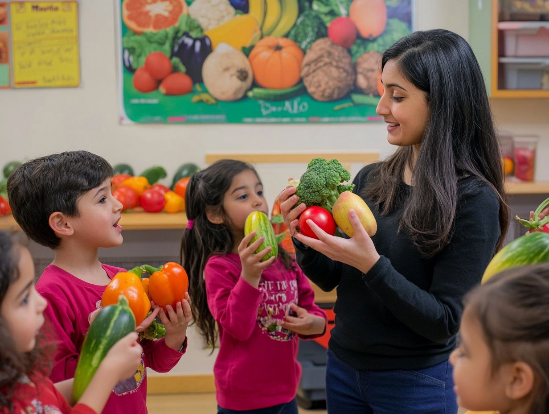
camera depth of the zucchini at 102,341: 1.44 meters
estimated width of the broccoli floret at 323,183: 0.12 meters
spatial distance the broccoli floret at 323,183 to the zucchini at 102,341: 0.58 meters
